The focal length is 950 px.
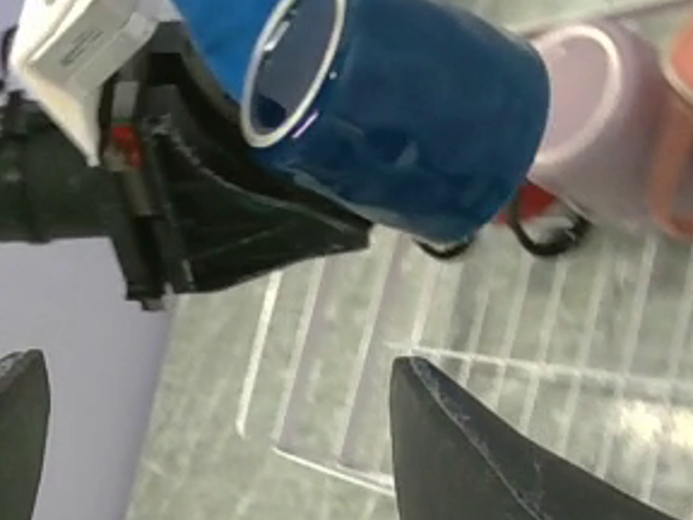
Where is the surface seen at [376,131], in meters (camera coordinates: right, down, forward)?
(0.010, -0.044, 0.324)

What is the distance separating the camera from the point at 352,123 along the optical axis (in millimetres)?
321

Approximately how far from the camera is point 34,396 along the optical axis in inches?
5.34

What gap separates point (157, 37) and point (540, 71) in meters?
0.143

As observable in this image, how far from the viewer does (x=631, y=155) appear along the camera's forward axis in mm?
447

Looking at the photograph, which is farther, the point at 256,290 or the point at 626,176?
the point at 256,290

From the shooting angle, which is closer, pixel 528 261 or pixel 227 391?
pixel 528 261

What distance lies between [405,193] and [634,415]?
0.871ft

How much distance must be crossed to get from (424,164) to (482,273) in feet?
1.087

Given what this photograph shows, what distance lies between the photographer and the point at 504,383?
0.614 metres

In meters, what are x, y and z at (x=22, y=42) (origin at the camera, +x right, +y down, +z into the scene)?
(-0.103, -0.070, 0.292)

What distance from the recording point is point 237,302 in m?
0.877

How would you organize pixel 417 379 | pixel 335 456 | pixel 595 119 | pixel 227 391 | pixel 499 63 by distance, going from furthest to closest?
pixel 227 391, pixel 335 456, pixel 595 119, pixel 499 63, pixel 417 379

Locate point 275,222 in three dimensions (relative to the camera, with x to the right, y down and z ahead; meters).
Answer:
(-0.030, -0.015, 0.390)

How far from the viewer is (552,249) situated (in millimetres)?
605

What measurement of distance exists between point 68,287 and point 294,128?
26.07 inches

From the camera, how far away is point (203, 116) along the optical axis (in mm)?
363

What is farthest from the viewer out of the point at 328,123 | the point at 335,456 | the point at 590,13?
the point at 335,456

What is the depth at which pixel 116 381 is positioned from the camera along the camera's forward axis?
0.962 metres

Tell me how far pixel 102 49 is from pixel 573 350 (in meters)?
0.379

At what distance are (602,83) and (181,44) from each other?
203 mm

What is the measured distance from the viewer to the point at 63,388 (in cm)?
92.6

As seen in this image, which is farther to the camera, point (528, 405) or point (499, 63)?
point (528, 405)
